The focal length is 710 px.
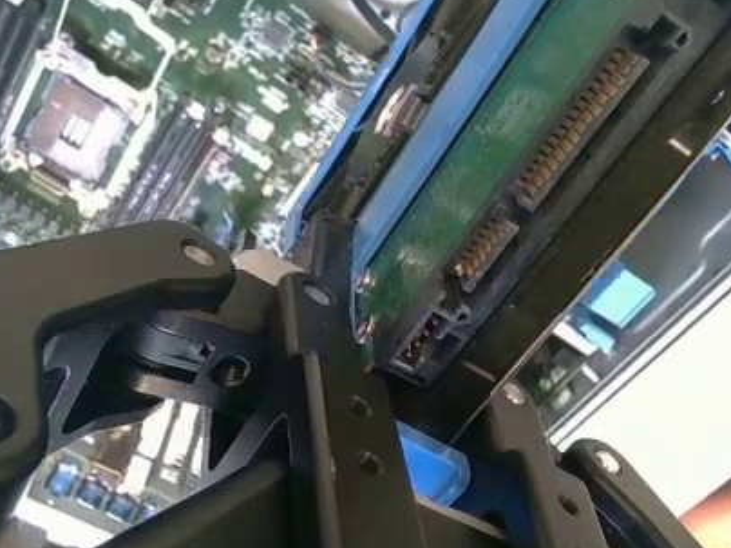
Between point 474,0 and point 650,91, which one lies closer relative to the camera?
point 650,91

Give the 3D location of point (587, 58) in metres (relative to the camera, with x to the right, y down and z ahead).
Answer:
(0.030, -0.029, 0.098)

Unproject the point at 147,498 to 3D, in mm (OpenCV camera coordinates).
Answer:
(-144, 148, 459)

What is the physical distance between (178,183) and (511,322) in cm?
39.9

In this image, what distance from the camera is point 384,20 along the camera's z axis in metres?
0.44

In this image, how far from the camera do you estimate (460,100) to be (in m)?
0.12

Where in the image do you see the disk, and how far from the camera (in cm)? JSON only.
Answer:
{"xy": [552, 145], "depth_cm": 10.0}

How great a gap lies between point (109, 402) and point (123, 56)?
38.9 centimetres

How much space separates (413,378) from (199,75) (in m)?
0.37

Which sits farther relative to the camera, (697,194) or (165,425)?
(165,425)

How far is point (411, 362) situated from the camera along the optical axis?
0.367 feet

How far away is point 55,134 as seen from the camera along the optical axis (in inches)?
18.00

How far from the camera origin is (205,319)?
0.10 metres

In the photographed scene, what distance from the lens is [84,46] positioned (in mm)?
433

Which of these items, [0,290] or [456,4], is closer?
[0,290]

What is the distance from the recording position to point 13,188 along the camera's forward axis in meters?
0.47

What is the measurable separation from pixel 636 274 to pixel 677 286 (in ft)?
0.10

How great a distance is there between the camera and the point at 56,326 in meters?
0.08
